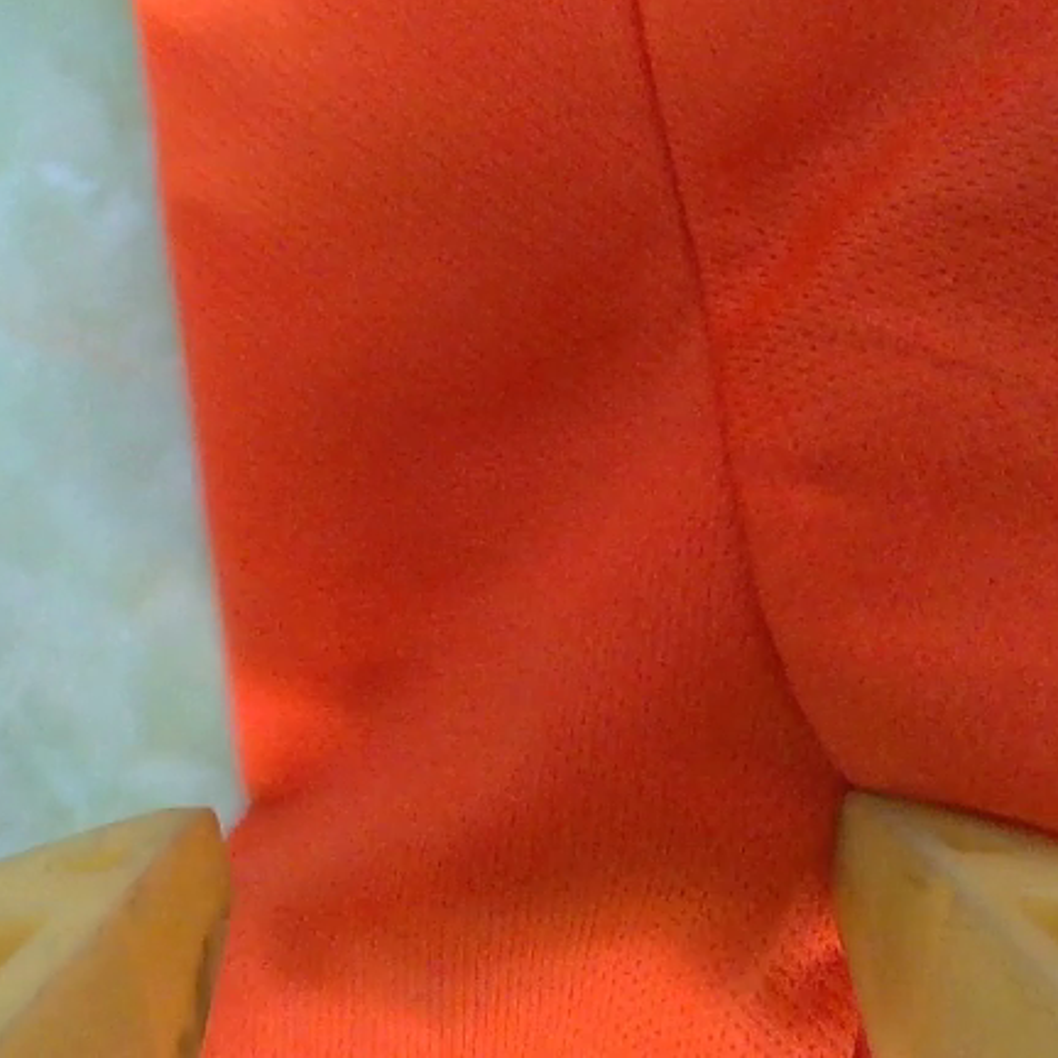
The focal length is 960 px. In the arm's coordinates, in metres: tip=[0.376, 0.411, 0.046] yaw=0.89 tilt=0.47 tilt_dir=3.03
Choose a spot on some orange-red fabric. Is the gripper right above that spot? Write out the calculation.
Orange-red fabric: pixel (735, 297)
Spot straight below the gripper: (556, 801)
Error right in the image: about 0.020 m
Error up in the image: about 0.055 m
Image right, in the arm's axes = (cos(yaw), sin(yaw)) = (cos(0.89), sin(0.89)) = (0.629, 0.777)
Image up, in the arm's axes = (-sin(yaw), cos(yaw)) = (-0.777, 0.629)
Move = error right * image right + error up * image up = 0.020 * (0.629, 0.777) + 0.055 * (-0.777, 0.629) = (-0.030, 0.050) m
Goal = tip + move = (0.376, 0.411) + (-0.030, 0.050) = (0.346, 0.461) m
Distance to move = sqrt((-0.030)^2 + 0.050^2) = 0.058 m
Lined up (within 0.02 m)? 0.058 >= 0.02, so no
